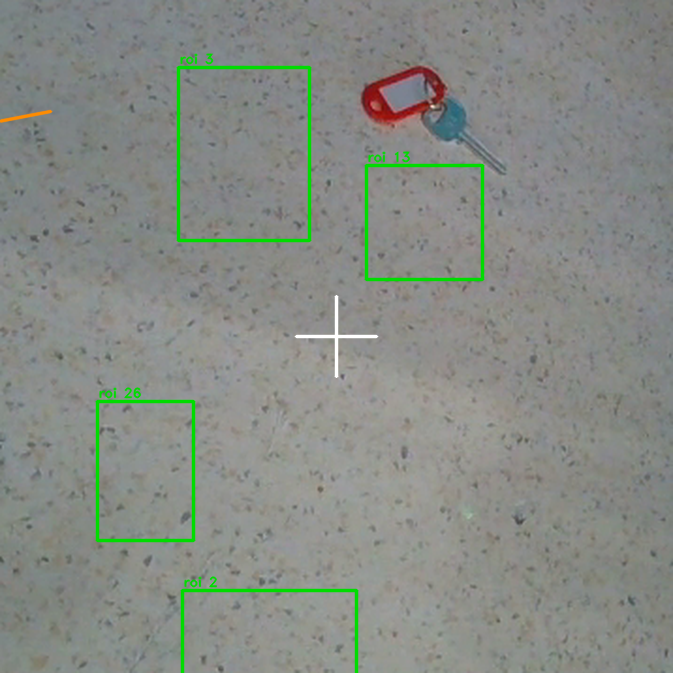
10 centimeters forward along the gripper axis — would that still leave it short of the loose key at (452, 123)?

yes

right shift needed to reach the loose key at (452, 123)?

yes

